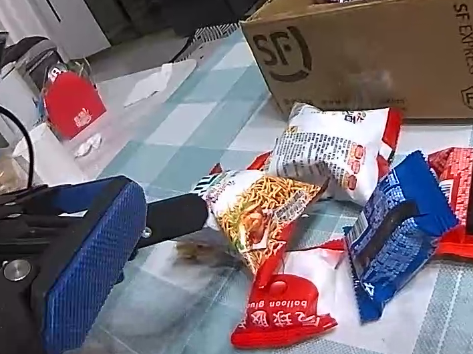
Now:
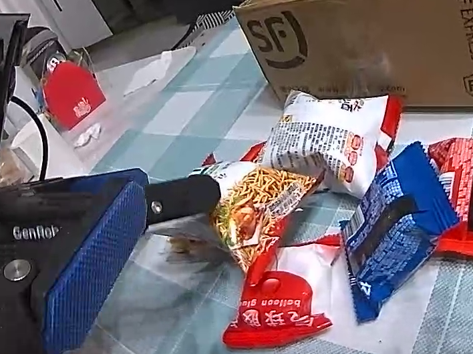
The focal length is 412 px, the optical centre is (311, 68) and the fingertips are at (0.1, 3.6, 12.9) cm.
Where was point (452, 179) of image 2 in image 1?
[451, 185]
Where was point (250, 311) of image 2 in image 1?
[258, 312]
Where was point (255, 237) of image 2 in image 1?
[263, 241]
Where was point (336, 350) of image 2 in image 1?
[340, 348]
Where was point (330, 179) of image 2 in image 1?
[334, 187]
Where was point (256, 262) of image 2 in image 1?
[265, 265]
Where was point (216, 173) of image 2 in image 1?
[224, 181]
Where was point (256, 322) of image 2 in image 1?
[264, 322]
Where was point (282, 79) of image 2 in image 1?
[286, 91]
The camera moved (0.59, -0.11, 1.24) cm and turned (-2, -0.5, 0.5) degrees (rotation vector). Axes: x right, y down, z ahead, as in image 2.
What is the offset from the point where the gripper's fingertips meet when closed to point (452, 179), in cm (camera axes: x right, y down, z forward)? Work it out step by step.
In image 1: (451, 185)
Lens distortion: too large to triangulate
Estimated depth: about 20.5 cm
Right of the camera: about 7.5 cm
Down from the camera: about 5.9 cm
Offset = (right, down, depth) - fingertips = (7.5, 5.9, 20.5) - (0.1, 3.6, 12.9) = (7.4, 2.3, 7.6) cm
Between the fingers? no
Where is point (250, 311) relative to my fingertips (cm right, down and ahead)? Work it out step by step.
In image 1: (258, 312)
Lens distortion: noticeable, but triangulation still works here
With the camera's turn undone = (258, 312) rotated by (2, 0.5, -0.5) degrees = (265, 293)
Parallax in y = 293 - 311 = -18 px
Pixels from centre = 293 - 68 = 225 px
Depth = (focal length * move down - pixels from centre * move ahead) / parallax = (412 * (-0.11) - 225 * 1.24) / (-18) = (-45.32 - 279) / (-18) = -324.32 / (-18) = 18.0 cm
Right of the camera: about -3.1 cm
Down from the camera: about 12.3 cm
Offset = (right, down, depth) - fingertips = (-3.1, 12.3, 18.0) - (0.1, 3.6, 12.9) = (-3.2, 8.7, 5.1) cm
Between the fingers? no
